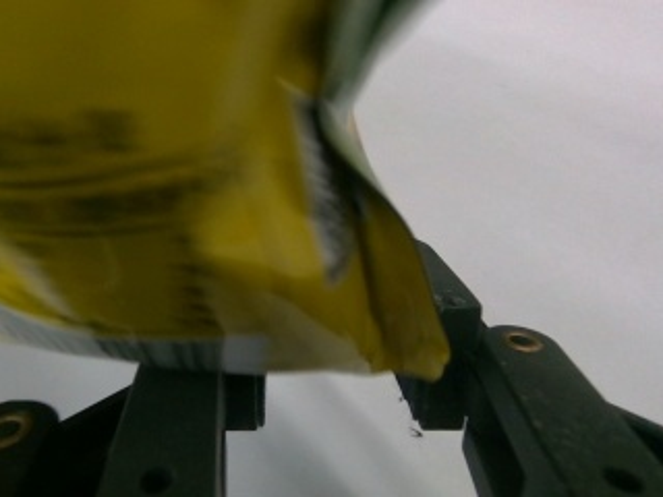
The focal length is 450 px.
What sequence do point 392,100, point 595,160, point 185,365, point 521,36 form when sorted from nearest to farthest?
point 185,365, point 595,160, point 392,100, point 521,36

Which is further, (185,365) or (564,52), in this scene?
(564,52)

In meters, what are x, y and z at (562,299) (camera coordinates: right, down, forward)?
(0.074, 0.016, 0.152)

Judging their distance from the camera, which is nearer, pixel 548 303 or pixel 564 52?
pixel 548 303

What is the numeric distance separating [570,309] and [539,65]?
16.4 cm

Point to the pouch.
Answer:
(164, 208)

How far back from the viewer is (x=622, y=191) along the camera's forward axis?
184 mm

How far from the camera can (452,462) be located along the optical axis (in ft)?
0.390

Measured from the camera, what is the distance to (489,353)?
72 mm

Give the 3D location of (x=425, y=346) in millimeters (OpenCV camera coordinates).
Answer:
(15, 16, 73)

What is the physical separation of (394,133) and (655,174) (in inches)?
4.13

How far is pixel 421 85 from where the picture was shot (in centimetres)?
24.9

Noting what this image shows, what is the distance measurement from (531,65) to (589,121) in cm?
5.8

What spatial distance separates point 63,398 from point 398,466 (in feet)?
0.329

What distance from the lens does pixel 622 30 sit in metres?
0.280

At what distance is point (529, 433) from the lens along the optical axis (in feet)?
0.189

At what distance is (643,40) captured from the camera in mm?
268

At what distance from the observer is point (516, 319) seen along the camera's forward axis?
147 millimetres
